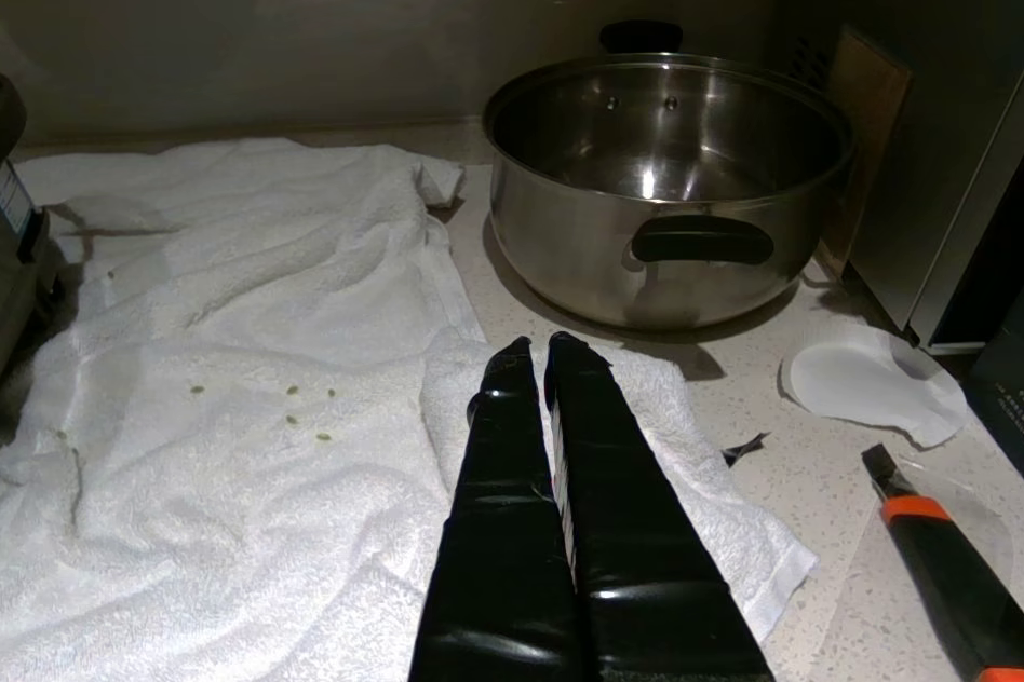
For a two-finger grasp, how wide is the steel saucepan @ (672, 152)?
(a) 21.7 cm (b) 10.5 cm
a
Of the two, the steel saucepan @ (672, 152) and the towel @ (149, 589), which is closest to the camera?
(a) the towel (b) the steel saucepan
a
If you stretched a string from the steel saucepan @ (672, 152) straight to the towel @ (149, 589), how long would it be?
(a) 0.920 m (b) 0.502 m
b
